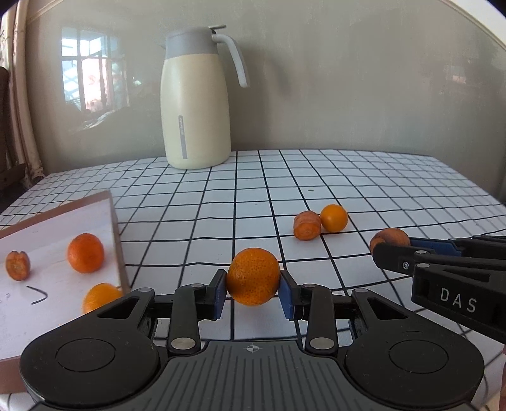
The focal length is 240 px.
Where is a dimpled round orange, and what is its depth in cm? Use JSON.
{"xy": [253, 274], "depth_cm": 13.2}
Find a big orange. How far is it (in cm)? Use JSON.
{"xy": [85, 251], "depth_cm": 18.6}
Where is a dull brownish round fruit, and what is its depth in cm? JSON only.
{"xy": [391, 236], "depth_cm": 15.6}
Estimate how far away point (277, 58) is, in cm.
44.4
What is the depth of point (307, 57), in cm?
44.3
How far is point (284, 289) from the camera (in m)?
0.119
